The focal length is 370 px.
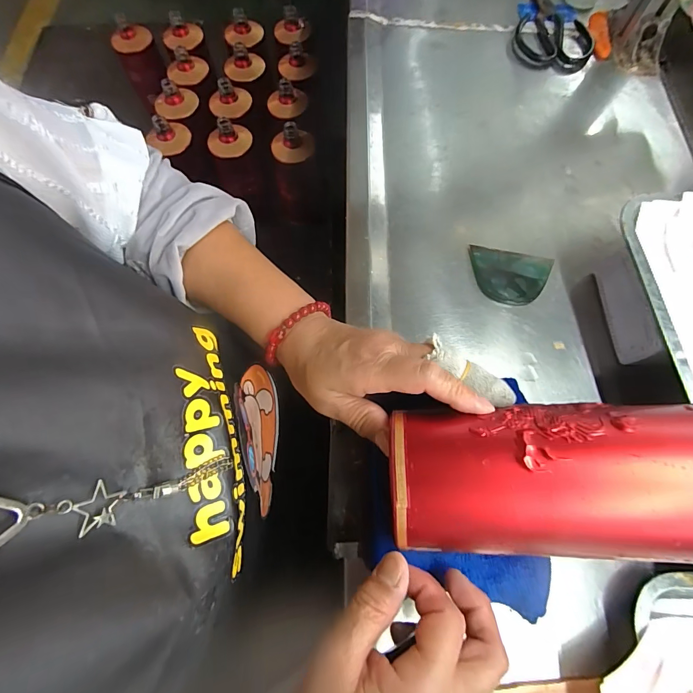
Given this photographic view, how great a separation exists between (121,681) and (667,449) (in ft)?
0.903

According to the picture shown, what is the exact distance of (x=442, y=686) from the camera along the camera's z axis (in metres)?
0.173

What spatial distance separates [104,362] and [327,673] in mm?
177

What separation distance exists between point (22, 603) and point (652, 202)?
1.591 ft

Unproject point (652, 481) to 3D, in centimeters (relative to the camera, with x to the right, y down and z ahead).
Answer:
(16.1, 7.1, 19.6)

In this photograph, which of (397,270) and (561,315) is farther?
(397,270)

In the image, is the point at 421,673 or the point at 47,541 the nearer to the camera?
the point at 47,541

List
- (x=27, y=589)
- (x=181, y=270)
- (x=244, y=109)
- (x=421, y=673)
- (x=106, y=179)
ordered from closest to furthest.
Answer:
(x=27, y=589) < (x=421, y=673) < (x=106, y=179) < (x=181, y=270) < (x=244, y=109)

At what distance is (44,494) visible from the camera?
146mm

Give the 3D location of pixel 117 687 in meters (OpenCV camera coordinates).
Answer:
(-0.088, 0.131, 0.143)

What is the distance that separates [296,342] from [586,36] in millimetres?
619

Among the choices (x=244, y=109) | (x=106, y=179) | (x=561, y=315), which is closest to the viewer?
(x=106, y=179)

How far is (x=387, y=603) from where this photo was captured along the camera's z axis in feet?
0.637

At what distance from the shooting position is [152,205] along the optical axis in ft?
0.927

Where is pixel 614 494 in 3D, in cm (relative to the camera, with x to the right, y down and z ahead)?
(14.2, 7.8, 19.8)

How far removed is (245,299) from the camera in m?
0.281

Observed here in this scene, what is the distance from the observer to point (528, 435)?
0.659 ft

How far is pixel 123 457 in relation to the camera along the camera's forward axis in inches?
6.53

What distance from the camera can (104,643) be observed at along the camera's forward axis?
13.0 centimetres

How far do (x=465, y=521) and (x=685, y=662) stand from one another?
0.229 metres

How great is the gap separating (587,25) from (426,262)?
414 millimetres

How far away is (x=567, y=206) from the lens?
2.098ft

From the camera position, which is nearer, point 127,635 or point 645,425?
point 127,635
